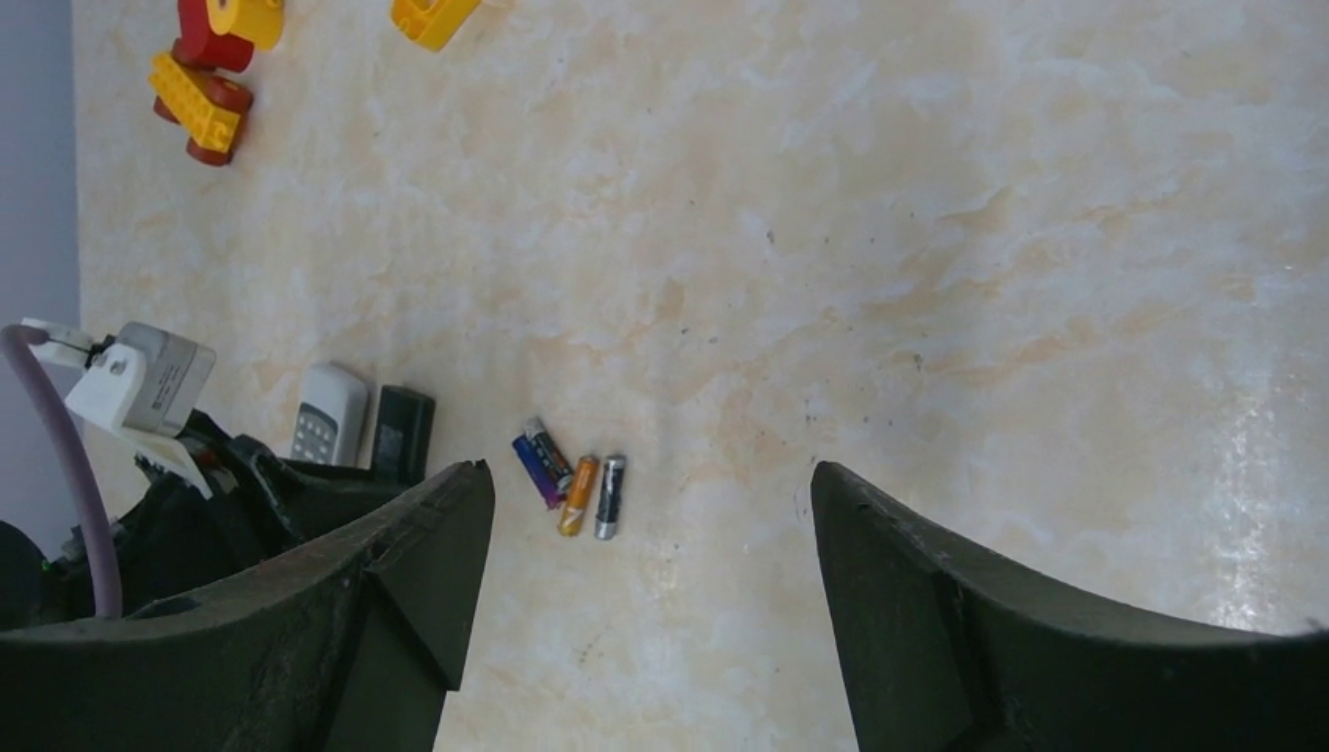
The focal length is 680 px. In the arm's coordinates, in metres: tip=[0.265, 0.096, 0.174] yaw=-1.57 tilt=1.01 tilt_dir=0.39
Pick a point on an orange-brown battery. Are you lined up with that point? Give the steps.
Orange-brown battery: pixel (588, 466)
Going straight down, the gripper lands at: (847, 441)
Error right in the image ≈ -0.132 m
Error up in the image ≈ -0.017 m
Image right, in the arm's axes = (cos(yaw), sin(yaw)) = (cos(-1.57), sin(-1.57)) = (0.001, -1.000)
Image up, in the arm's axes = (-sin(yaw), cos(yaw)) = (1.000, 0.001)
Move = error right · image right + error up · image up = -0.132 · (0.001, -1.000) + (-0.017) · (1.000, 0.001) = (-0.017, 0.132) m
New position = tip + move = (0.265, 0.096) + (-0.017, 0.132) = (0.248, 0.228) m
Length of the move = √((-0.017)² + 0.132²) = 0.133 m
Lined up (within 0.02 m)? 0.133 ≥ 0.02, so no
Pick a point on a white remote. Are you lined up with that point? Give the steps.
White remote: pixel (334, 392)
Going straight down, the gripper lands at: (847, 441)
Error right in the image ≈ -0.329 m
Error up in the image ≈ 0.020 m
Image right, in the arm's axes = (cos(yaw), sin(yaw)) = (cos(-1.57), sin(-1.57)) = (0.001, -1.000)
Image up, in the arm's axes = (-sin(yaw), cos(yaw)) = (1.000, 0.001)
Move = error right · image right + error up · image up = -0.329 · (0.001, -1.000) + 0.020 · (1.000, 0.001) = (0.020, 0.329) m
New position = tip + move = (0.265, 0.096) + (0.020, 0.329) = (0.285, 0.425) m
Length of the move = √(0.020² + 0.329²) = 0.330 m
Lined up (within 0.02 m)? 0.330 ≥ 0.02, so no
